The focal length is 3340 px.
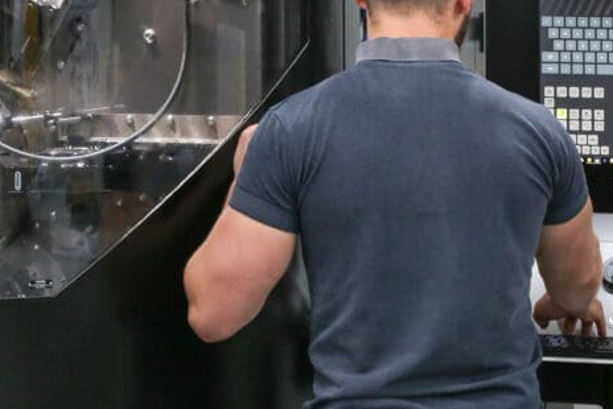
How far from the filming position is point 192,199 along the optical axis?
183 inches

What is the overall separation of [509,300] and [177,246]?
33.4 inches

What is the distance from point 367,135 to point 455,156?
0.10 m

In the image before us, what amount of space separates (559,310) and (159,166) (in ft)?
1.97

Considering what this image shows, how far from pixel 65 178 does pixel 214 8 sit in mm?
376

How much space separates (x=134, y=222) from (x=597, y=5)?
0.89 metres

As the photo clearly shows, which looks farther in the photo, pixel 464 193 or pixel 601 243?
pixel 601 243

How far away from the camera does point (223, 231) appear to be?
396cm

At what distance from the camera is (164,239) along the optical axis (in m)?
4.62

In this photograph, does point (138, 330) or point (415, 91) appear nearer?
point (415, 91)

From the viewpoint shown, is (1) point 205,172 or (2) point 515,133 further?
(1) point 205,172

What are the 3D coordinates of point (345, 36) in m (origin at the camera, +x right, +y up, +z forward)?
(0.06, 0.25, 4.96)

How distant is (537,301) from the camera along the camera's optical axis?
16.7 feet

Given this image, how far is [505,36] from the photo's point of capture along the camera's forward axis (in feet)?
17.1

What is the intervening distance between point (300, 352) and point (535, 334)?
883 mm

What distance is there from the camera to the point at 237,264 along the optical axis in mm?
3952

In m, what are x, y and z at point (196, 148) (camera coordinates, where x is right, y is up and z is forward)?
(-0.16, 0.08, 4.78)

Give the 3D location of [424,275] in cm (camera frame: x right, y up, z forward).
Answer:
(14, -8, 383)

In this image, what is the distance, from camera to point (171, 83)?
4.80 m

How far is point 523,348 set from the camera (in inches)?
157

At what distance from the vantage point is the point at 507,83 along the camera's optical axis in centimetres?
521
